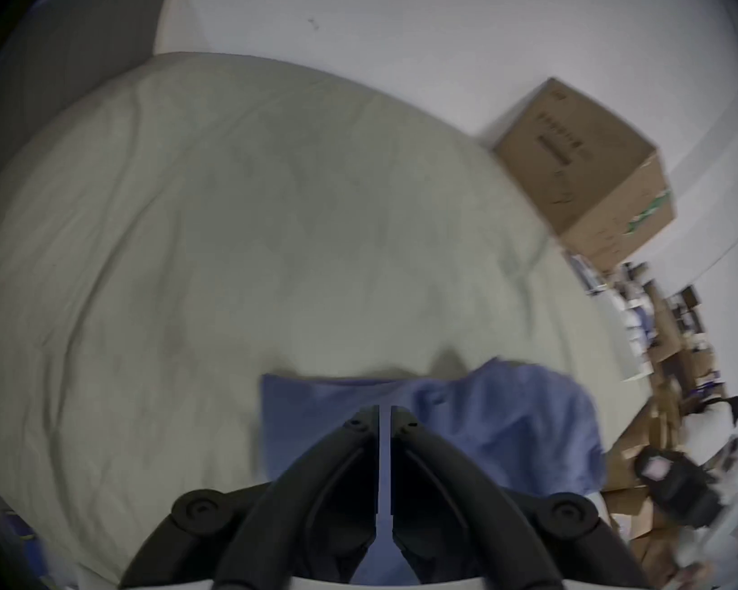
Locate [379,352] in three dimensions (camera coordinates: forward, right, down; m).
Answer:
(0.216, 0.008, 0.049)

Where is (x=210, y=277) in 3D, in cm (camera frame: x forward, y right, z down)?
(18.8, -13.2, -1.5)

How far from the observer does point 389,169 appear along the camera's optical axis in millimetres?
398

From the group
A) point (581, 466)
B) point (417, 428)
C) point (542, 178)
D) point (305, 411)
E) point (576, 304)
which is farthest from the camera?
point (542, 178)

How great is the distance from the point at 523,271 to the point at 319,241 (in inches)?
14.18

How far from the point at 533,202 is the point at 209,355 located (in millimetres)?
1023

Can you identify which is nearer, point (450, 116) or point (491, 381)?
point (491, 381)

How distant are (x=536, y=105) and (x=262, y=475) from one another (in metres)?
1.366

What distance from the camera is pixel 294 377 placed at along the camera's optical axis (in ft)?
0.581

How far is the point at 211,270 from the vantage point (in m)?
0.191

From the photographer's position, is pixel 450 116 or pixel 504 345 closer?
pixel 504 345

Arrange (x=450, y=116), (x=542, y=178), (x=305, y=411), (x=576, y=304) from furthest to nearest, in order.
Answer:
(x=450, y=116) > (x=542, y=178) > (x=576, y=304) > (x=305, y=411)

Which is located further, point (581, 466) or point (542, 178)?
point (542, 178)

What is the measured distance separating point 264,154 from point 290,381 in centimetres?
29.0

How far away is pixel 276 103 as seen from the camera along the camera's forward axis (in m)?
0.393

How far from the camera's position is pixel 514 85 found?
0.716m

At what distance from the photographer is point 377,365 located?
0.208 meters

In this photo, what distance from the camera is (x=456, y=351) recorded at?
0.249m

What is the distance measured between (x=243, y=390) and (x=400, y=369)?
128 millimetres

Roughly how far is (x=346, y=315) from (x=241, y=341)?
9.1 centimetres

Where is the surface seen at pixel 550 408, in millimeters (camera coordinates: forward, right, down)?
(211, 192, 123)

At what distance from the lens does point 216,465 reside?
0.123m

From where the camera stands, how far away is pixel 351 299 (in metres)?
0.234
